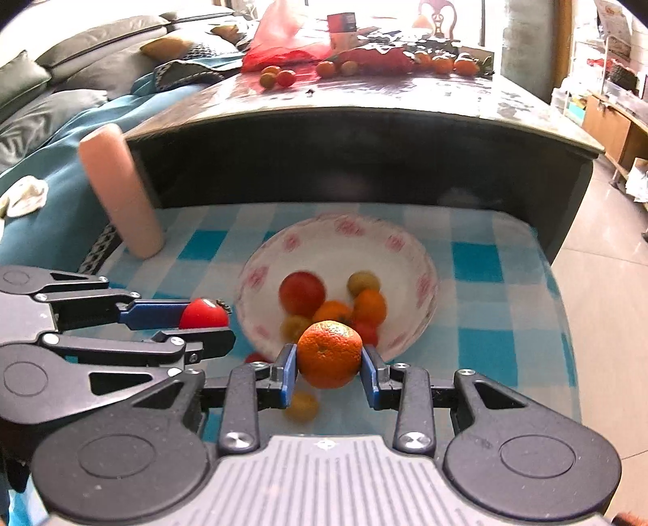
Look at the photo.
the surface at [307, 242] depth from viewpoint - 0.321 m
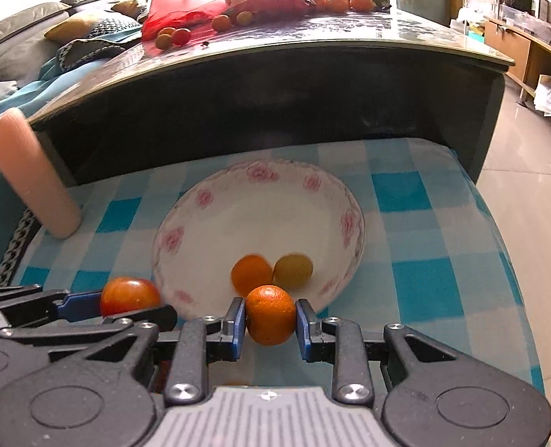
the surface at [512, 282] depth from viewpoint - 0.191 m
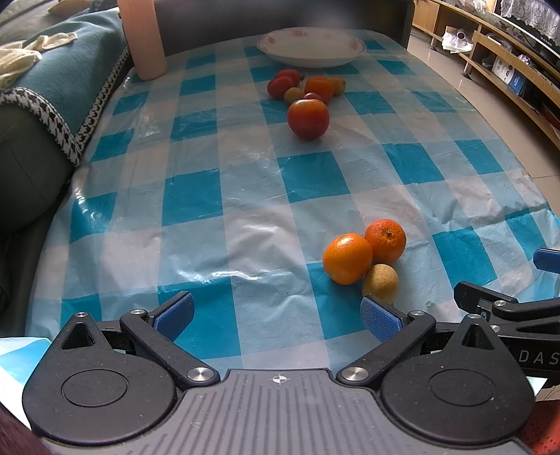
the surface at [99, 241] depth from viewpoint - 0.196 m
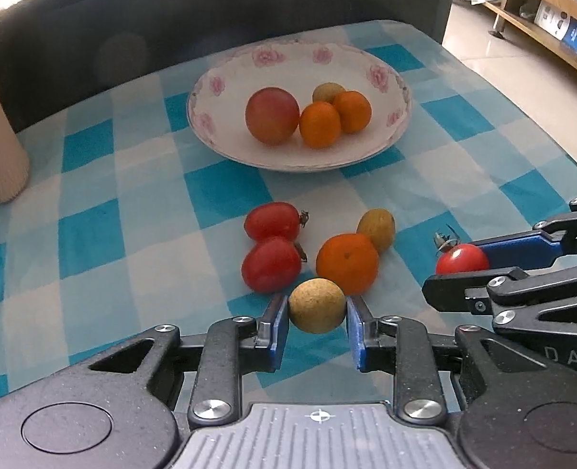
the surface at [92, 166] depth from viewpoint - 0.275 m
